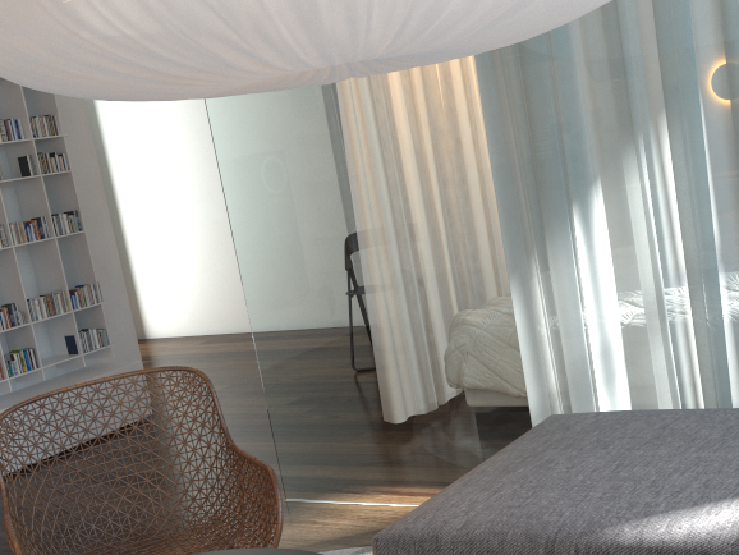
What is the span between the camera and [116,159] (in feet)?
30.5

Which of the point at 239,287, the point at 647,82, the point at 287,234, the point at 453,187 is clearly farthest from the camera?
the point at 239,287

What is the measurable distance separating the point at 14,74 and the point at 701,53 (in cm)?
185

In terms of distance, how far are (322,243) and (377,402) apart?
59 cm

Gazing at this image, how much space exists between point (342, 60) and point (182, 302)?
23.9 feet

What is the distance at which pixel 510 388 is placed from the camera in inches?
145

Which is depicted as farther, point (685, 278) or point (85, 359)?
point (85, 359)

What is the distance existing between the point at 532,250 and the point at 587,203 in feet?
0.80

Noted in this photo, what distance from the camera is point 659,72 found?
3178 millimetres

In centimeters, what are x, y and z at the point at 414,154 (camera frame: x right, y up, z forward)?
(15, 40, 371)

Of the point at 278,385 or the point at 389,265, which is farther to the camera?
the point at 278,385

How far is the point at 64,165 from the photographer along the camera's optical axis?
6180 millimetres

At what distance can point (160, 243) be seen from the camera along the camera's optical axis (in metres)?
9.20

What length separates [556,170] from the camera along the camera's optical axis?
3.43m

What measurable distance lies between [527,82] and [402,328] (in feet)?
3.16

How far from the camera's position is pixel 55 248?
20.0ft

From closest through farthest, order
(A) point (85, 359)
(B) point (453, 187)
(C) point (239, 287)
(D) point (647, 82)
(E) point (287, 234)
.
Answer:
(D) point (647, 82), (B) point (453, 187), (E) point (287, 234), (A) point (85, 359), (C) point (239, 287)

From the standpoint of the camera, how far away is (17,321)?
587 centimetres

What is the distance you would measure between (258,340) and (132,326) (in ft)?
8.66

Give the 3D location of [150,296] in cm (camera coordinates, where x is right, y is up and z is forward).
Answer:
(-178, -16, 939)

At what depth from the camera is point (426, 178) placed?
3702 millimetres

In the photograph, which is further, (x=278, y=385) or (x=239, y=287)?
(x=239, y=287)

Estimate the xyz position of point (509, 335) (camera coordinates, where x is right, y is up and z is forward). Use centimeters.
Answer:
(45, -19, 364)
